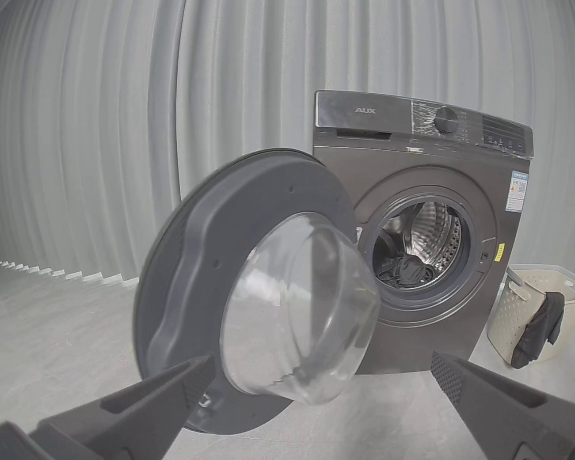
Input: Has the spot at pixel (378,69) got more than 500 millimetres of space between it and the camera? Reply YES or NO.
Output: YES.
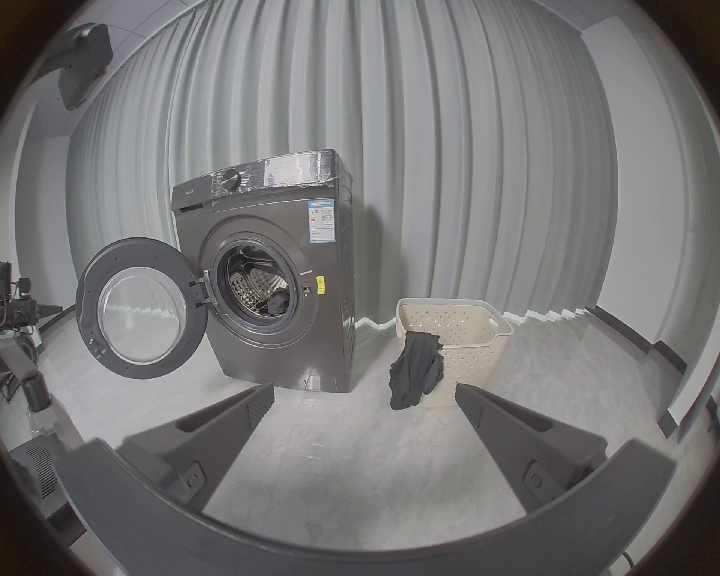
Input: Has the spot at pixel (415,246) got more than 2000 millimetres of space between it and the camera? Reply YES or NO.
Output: NO.
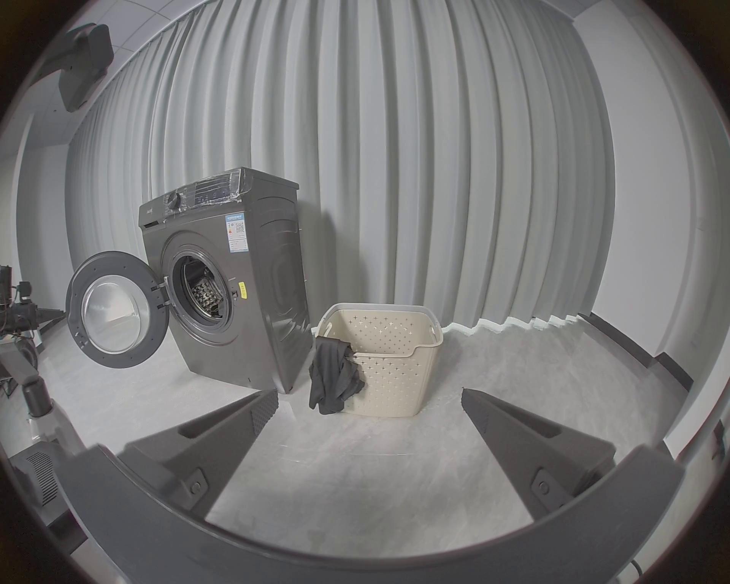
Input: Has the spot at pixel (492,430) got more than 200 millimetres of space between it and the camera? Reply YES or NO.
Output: NO.
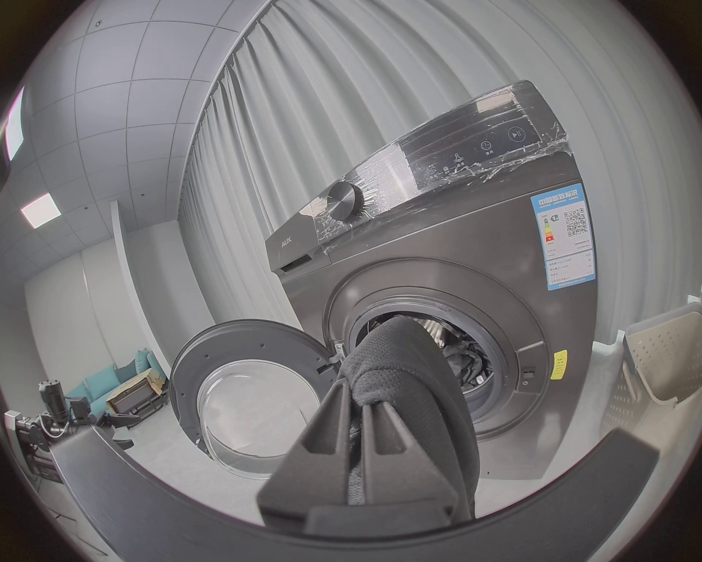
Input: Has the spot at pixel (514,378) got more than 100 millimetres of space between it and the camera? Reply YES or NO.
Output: YES.
